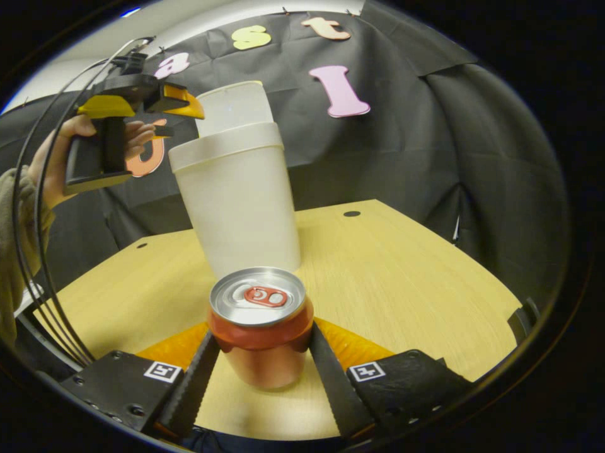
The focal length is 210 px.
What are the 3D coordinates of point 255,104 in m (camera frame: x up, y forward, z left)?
(0.341, 0.395, 0.096)

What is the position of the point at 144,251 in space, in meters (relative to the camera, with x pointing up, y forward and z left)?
(-0.110, 0.615, 0.626)

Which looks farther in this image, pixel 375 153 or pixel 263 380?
pixel 375 153

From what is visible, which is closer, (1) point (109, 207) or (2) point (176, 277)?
(2) point (176, 277)

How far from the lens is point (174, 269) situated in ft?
1.419

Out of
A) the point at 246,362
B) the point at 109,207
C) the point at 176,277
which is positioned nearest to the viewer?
the point at 246,362

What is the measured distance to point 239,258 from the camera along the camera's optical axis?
0.353 meters

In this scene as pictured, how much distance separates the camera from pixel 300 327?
10.1 cm

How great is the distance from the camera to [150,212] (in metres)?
0.780

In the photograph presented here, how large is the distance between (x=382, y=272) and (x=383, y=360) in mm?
261

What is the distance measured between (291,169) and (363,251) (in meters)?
0.461

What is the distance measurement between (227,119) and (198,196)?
266 mm

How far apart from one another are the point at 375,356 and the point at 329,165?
710 mm

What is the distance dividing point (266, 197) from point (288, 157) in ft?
1.488

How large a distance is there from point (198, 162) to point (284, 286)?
0.280 meters

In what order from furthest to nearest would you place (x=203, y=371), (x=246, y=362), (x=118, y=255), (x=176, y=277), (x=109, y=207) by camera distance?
(x=109, y=207)
(x=118, y=255)
(x=176, y=277)
(x=246, y=362)
(x=203, y=371)

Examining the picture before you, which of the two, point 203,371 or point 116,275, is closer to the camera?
point 203,371

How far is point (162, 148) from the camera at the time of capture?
27.38 inches

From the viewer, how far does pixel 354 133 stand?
25.78 inches

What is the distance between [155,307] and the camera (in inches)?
10.82

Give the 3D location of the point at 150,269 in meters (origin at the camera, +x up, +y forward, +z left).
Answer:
(-0.141, 0.444, 0.431)

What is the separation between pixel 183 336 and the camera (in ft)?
0.297

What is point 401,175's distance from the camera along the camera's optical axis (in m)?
0.698
